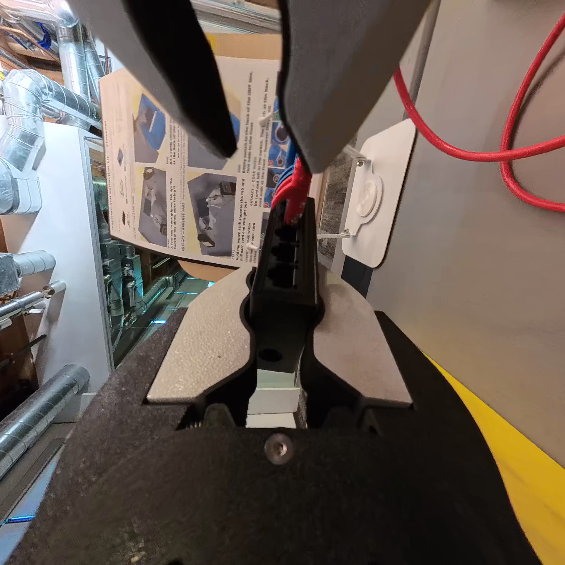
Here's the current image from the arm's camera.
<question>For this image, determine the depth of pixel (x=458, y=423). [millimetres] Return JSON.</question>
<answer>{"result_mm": 58}</answer>
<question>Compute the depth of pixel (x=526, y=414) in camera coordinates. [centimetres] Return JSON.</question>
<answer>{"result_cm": 19.2}</answer>
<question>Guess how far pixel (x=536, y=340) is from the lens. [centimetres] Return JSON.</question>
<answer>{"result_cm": 18.9}</answer>
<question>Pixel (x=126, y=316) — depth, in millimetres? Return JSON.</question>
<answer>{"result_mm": 3996}</answer>
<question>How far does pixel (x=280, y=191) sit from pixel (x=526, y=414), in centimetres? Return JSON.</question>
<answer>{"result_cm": 26.1}</answer>
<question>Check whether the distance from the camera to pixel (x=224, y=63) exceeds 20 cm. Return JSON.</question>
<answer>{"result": true}</answer>
